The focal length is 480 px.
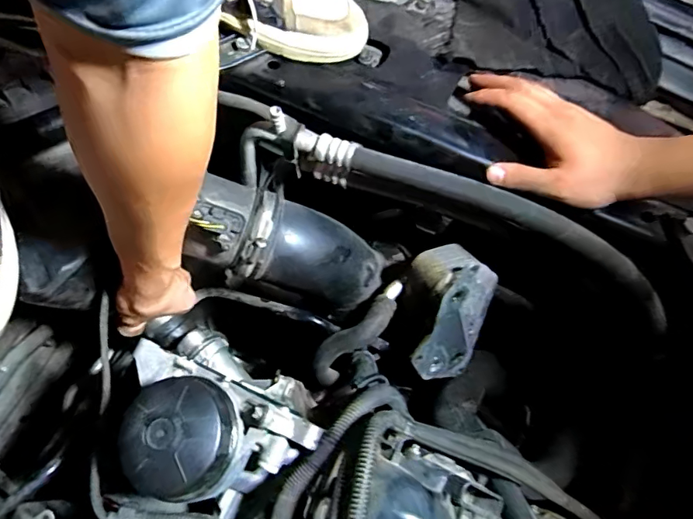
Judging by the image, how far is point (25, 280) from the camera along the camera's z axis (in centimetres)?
39.1

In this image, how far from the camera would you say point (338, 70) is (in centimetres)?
51.9

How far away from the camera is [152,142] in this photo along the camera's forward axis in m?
0.239

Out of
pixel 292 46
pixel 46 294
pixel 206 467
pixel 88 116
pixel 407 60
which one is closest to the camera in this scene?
pixel 88 116

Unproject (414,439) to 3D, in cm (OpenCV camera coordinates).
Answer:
(5.5, 14.7, 39.7)

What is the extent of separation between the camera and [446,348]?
0.527m

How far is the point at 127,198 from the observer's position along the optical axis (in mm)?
282

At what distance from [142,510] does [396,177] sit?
374 mm

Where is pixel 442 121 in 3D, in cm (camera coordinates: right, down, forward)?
(9.9, -14.3, 50.9)

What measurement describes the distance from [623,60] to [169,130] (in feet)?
1.783

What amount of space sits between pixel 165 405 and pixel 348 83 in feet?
1.191

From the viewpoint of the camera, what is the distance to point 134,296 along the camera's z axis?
0.409 metres

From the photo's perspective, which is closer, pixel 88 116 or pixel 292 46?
pixel 88 116

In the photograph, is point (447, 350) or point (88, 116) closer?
point (88, 116)

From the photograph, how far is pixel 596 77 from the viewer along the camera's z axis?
0.563 metres

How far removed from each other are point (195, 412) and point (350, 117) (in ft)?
1.049

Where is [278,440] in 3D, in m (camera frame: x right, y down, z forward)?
(-0.054, 0.142, 0.376)

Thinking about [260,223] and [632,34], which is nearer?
[260,223]

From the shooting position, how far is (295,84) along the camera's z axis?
1.640 ft

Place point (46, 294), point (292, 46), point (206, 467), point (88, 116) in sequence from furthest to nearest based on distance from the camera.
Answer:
point (292, 46), point (46, 294), point (206, 467), point (88, 116)

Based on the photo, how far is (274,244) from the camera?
1.486 ft

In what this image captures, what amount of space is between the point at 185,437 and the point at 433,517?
188 millimetres

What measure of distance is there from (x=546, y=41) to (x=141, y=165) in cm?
52.2
